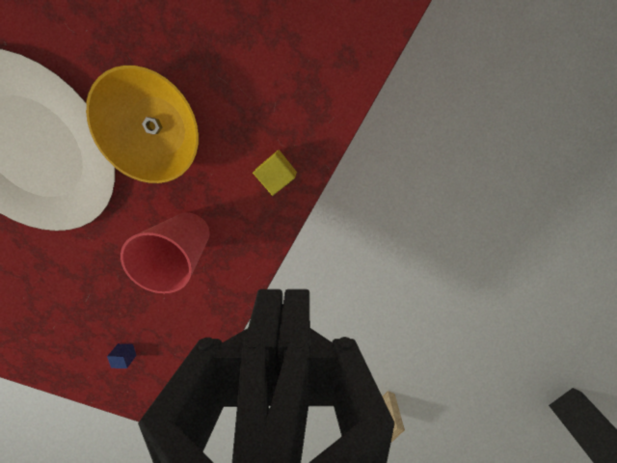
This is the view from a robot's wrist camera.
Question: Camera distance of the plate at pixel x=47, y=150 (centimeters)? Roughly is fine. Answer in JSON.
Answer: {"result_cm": 40}

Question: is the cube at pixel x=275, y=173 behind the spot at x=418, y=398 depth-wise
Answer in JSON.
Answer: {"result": false}

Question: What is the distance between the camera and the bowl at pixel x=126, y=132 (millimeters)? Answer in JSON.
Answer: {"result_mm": 381}

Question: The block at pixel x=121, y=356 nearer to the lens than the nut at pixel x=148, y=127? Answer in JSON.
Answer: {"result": false}

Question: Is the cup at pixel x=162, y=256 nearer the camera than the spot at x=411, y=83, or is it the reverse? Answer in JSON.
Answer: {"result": "cup at pixel x=162, y=256"}

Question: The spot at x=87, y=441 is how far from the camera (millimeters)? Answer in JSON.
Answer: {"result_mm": 1872}

